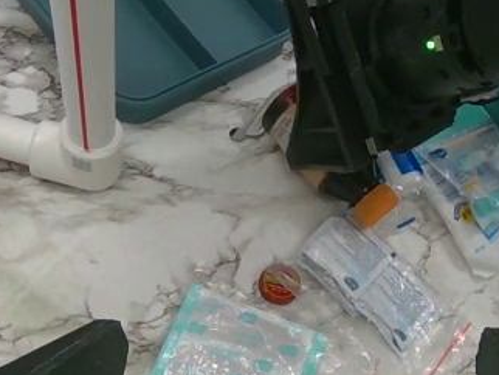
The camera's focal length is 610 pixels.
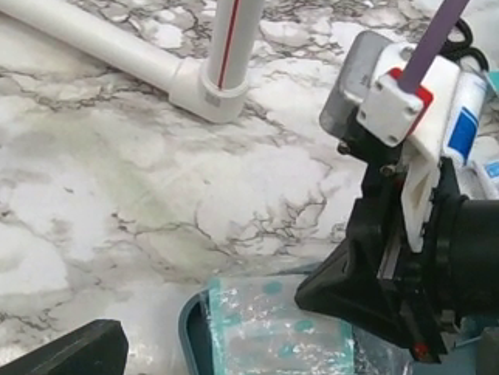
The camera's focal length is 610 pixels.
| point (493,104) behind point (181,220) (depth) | 8.6 centimeters. |
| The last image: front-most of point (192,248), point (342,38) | Point (192,248). |
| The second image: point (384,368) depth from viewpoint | 37.1 centimeters. |
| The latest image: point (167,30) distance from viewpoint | 47.8 centimeters. |
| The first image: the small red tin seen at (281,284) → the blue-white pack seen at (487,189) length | 16.4 centimeters. |
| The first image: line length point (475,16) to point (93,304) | 24.8 centimeters. |
